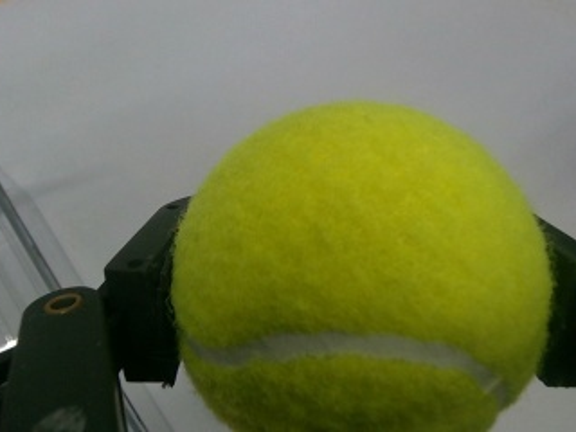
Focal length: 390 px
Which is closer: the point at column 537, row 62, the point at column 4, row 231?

point at column 4, row 231

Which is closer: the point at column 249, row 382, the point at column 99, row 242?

point at column 249, row 382

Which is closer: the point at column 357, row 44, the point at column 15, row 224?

point at column 15, row 224

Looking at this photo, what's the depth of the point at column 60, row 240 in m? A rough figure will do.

0.21

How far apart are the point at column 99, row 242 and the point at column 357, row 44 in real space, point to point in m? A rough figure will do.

0.22

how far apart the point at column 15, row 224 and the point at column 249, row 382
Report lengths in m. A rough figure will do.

0.20

